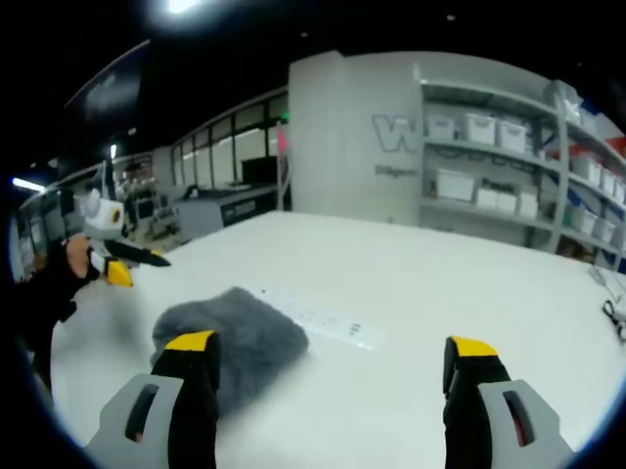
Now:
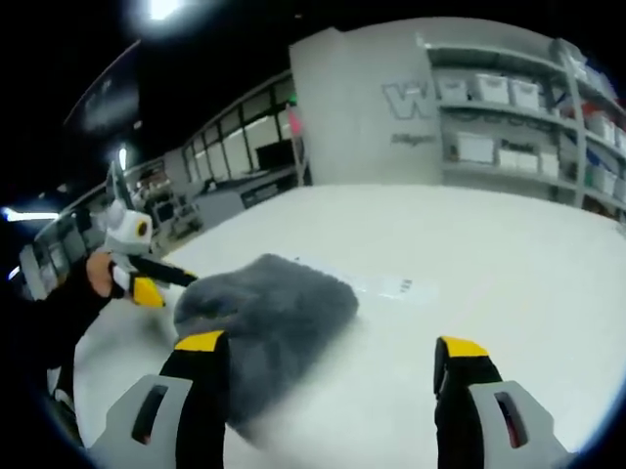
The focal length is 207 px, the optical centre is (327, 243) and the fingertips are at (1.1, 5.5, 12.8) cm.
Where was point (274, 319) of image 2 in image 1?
[238, 349]
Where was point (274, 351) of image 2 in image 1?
[237, 374]
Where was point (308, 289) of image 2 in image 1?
[268, 327]
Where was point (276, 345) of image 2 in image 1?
[238, 369]
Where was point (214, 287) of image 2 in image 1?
[188, 315]
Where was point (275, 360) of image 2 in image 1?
[237, 381]
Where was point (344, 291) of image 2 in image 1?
[298, 332]
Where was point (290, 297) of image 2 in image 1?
[253, 333]
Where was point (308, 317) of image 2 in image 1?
[265, 351]
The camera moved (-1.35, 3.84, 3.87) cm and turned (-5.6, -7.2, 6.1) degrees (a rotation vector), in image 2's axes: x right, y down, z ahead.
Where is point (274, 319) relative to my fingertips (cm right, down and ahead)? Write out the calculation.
Match in image 1: (238, 349)
Lens distortion: too large to triangulate
Depth by eye ≈ 17.3 cm
Right of the camera ≈ -4.7 cm
Down from the camera ≈ 6.8 cm
From the fingertips = (right, down, depth) − fingertips = (-4.7, 6.8, 17.3) − (1.1, 5.5, 12.8) = (-5.8, 1.3, 4.5) cm
If I closed now, would that point be between the fingertips? no
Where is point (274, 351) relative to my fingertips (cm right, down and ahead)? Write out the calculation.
Match in image 1: (237, 374)
Lens distortion: too large to triangulate
Depth by eye ≈ 15.3 cm
Right of the camera ≈ -4.4 cm
Down from the camera ≈ 9.1 cm
From the fingertips = (right, down, depth) − fingertips = (-4.4, 9.1, 15.3) − (1.1, 5.5, 12.8) = (-5.5, 3.6, 2.5) cm
If I closed now, would that point be between the fingertips? no
